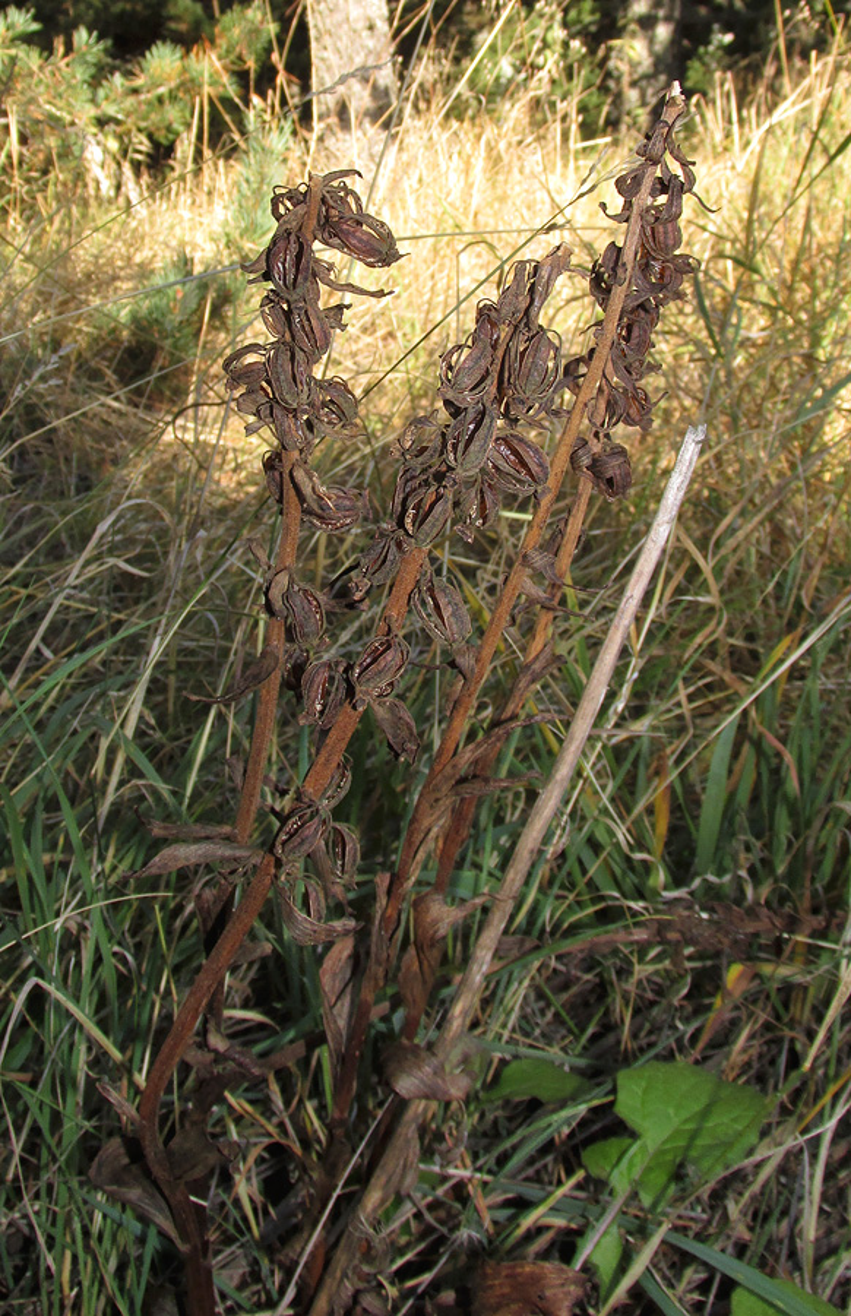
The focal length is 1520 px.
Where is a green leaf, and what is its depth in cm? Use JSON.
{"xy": [674, 1128], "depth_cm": 33.3}
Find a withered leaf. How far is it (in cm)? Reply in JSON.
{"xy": [198, 857], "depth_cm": 26.7}
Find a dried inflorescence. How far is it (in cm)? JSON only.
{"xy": [636, 310], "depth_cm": 28.6}
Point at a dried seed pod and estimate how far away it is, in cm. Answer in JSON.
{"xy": [470, 364], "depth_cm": 24.4}
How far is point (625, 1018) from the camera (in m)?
0.382
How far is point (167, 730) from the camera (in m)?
0.442
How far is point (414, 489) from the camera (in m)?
0.245
